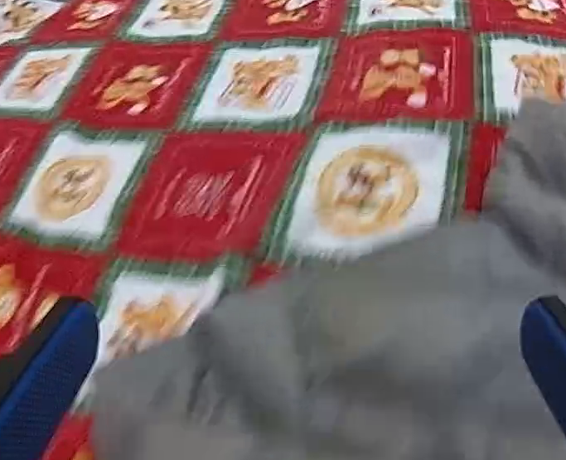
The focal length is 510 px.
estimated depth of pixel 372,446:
6.5 inches.
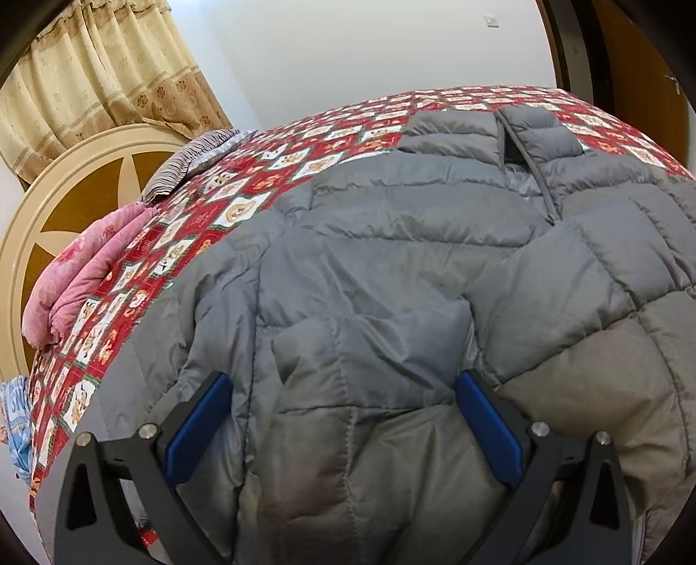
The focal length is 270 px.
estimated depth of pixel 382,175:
8.1 inches.
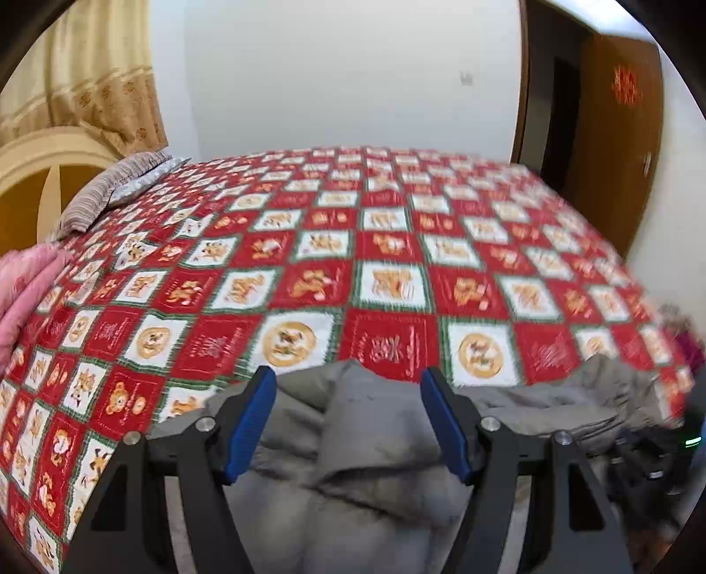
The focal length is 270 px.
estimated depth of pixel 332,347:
10.3 inches.
